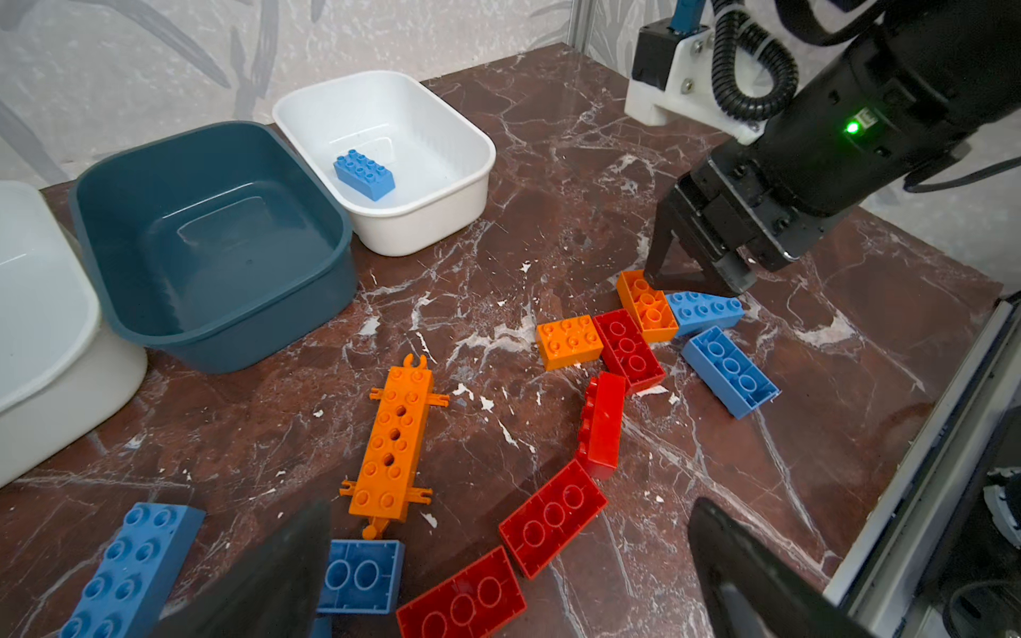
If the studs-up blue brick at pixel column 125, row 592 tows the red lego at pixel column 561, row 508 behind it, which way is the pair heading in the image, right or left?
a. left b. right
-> a. left
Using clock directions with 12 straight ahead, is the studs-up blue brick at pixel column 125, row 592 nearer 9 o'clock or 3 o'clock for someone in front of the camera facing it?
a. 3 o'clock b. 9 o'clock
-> a. 3 o'clock
